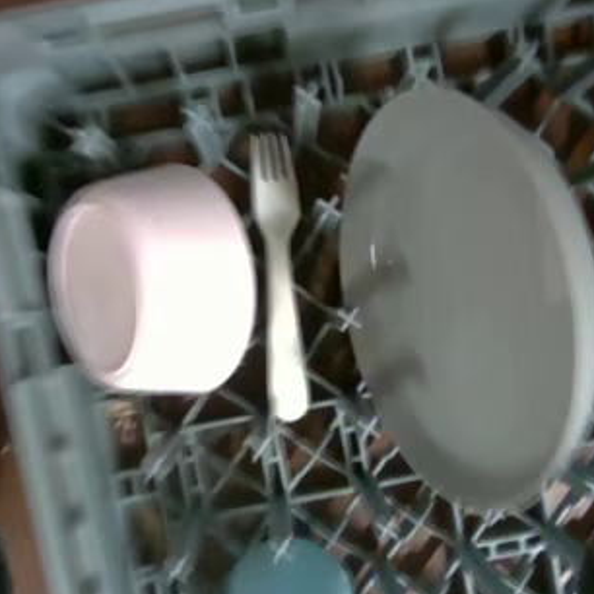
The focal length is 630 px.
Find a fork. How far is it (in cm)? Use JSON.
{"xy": [276, 195], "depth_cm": 36.3}
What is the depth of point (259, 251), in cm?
38.0
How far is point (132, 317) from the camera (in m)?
0.28
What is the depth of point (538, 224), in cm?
21.8
